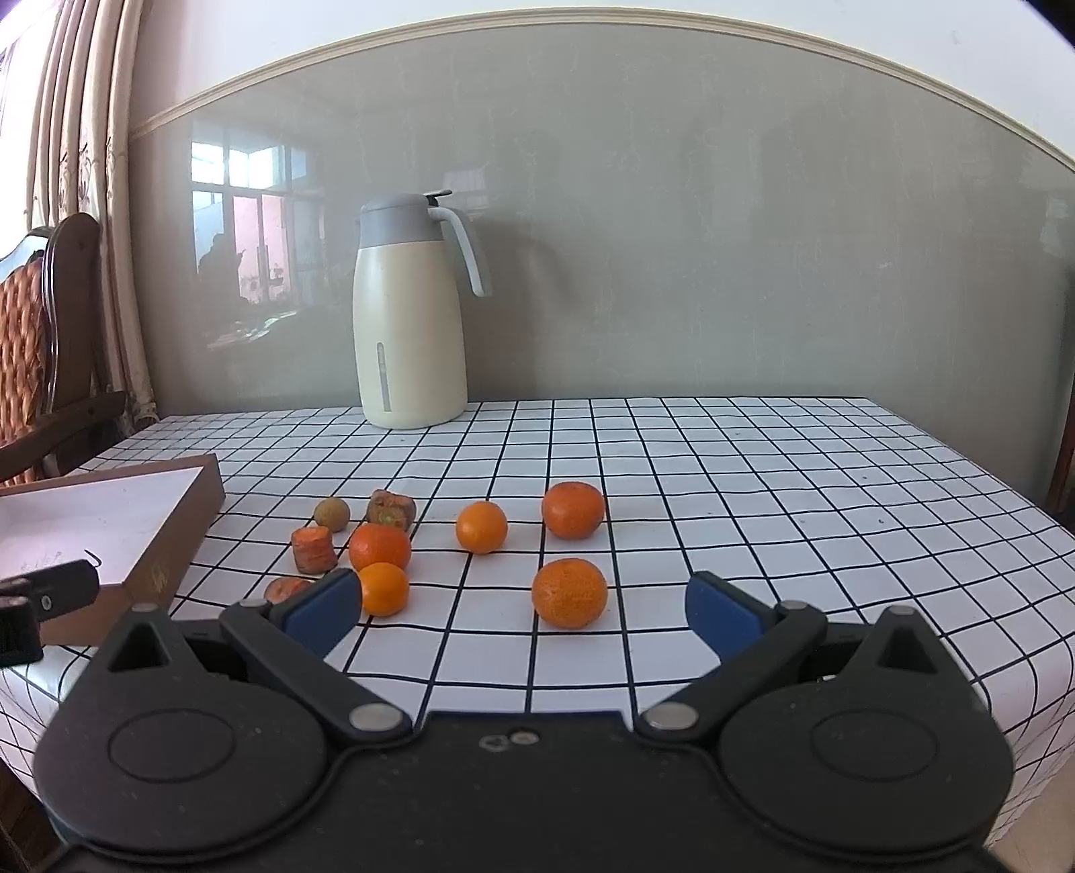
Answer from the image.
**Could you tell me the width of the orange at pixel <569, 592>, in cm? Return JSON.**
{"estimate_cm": 3.9}

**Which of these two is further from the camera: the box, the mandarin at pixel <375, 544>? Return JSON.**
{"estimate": "box"}

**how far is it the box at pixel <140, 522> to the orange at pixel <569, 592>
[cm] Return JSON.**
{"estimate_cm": 40.1}

